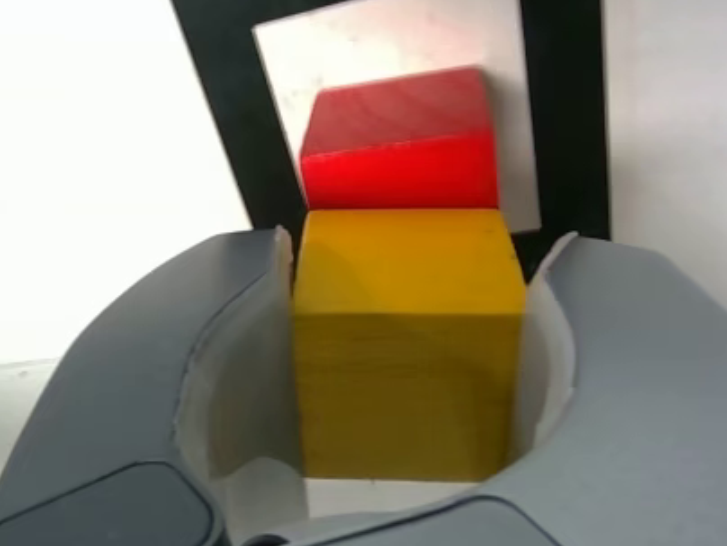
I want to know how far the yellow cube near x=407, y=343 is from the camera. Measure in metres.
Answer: 0.117 metres
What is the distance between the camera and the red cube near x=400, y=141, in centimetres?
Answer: 14.5 centimetres
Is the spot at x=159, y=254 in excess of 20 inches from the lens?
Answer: nope
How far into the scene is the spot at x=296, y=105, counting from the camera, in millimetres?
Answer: 181 millimetres
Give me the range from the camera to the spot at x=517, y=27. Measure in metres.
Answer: 0.168 metres
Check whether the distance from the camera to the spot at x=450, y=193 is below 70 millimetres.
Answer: nope
